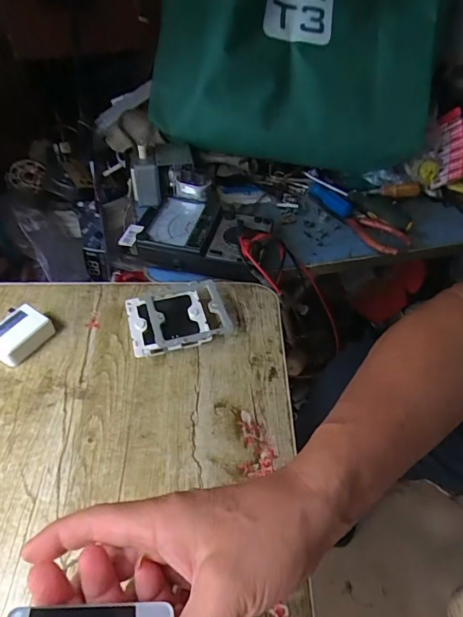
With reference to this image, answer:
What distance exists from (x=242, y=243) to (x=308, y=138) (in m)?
0.348

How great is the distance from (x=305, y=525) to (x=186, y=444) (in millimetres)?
195

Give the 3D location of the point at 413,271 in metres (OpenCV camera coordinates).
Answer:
(0.396, -0.081, 0.920)

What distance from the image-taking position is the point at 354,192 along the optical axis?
691mm

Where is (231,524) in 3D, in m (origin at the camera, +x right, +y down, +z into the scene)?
(0.000, 0.115, 0.224)

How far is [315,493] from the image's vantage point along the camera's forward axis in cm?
23.9

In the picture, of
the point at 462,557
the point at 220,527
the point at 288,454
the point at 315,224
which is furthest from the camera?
the point at 462,557

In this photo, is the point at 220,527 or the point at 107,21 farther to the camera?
the point at 107,21

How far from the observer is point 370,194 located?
70.0 centimetres

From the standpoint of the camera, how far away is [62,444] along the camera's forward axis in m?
0.400

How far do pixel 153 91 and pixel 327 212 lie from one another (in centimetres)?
33.7

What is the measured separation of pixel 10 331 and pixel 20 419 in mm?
99

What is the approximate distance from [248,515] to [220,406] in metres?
0.203

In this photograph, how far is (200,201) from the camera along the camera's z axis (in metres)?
0.617

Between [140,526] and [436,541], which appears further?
[436,541]

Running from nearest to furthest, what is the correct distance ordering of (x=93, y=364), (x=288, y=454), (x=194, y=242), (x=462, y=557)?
(x=288, y=454)
(x=93, y=364)
(x=194, y=242)
(x=462, y=557)

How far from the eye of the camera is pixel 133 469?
385 millimetres

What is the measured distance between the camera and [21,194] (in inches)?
33.71

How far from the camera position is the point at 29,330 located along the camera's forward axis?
0.460 m

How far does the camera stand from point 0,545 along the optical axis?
1.131 ft

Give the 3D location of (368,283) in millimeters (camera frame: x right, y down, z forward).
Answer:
(305, -56, 936)

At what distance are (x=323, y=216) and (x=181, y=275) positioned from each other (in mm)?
259

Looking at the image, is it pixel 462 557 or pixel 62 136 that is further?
pixel 62 136
